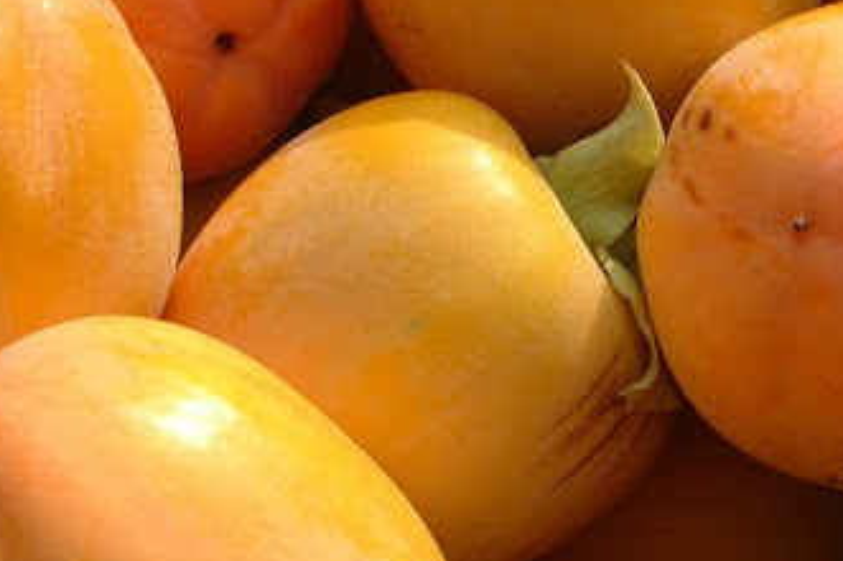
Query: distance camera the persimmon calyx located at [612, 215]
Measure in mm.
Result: Roughly 478 millimeters.
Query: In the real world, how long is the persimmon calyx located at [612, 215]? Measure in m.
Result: About 0.054 meters.
